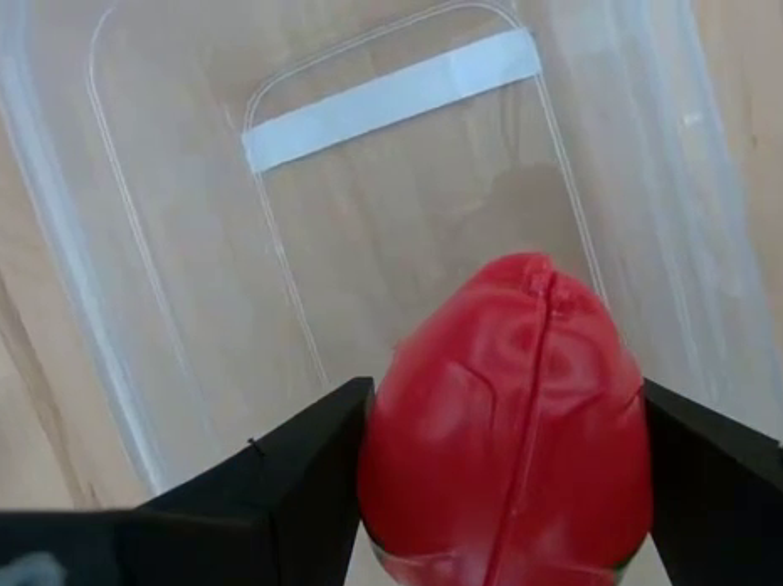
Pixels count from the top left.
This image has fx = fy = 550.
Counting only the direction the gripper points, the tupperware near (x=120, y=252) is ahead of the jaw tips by 0.063 m.
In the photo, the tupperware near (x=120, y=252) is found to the left of the gripper.
